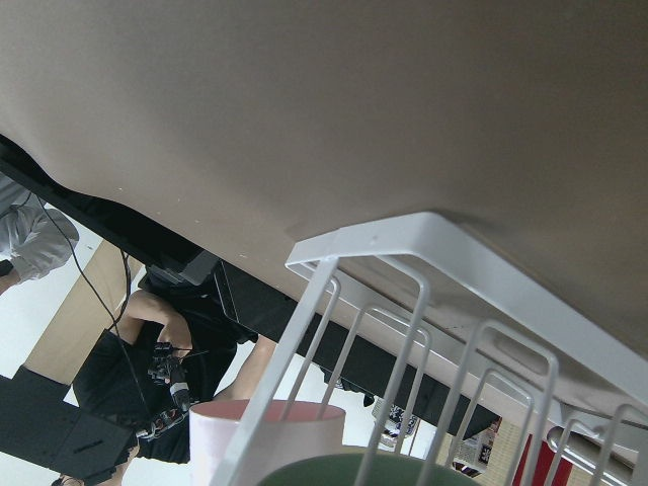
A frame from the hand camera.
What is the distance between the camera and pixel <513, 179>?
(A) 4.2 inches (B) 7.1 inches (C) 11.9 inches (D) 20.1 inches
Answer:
(A) 4.2 inches
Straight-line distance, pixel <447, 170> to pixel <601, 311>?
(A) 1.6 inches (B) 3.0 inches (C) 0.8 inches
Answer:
(B) 3.0 inches
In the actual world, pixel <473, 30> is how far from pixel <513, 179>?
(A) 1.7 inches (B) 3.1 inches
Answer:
(A) 1.7 inches
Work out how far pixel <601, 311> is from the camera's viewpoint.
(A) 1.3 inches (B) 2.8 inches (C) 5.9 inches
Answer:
(C) 5.9 inches
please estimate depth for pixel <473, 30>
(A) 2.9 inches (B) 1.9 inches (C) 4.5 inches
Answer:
(A) 2.9 inches
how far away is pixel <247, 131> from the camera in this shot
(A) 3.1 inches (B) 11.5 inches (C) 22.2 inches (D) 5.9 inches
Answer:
(D) 5.9 inches
